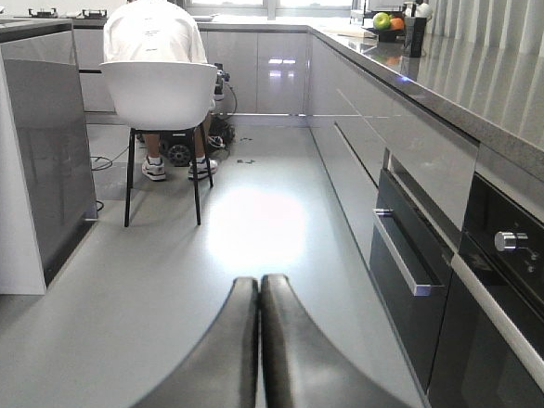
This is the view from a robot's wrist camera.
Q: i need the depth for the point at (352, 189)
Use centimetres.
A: ~205.1 centimetres.
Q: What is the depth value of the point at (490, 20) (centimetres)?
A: ~203.6 centimetres.
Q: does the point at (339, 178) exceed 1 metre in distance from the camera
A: Yes.
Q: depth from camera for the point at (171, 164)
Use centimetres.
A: ~300.0 centimetres.
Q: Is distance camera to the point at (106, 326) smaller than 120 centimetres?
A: No.
